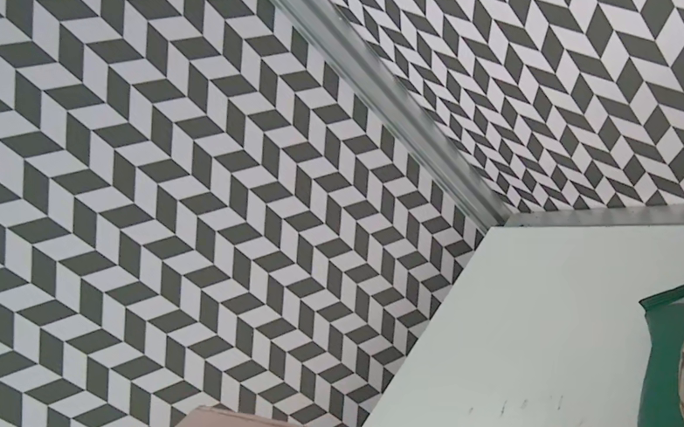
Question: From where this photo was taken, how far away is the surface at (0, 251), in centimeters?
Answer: 53.9 centimeters.

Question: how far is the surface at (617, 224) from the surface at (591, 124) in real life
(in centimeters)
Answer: 8.4 centimeters.

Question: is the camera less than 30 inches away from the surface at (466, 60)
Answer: Yes.

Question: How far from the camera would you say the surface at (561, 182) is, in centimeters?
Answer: 52.4 centimeters.

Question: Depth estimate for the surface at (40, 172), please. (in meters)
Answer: 0.554 meters.

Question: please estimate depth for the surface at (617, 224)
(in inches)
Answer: 18.3 inches.

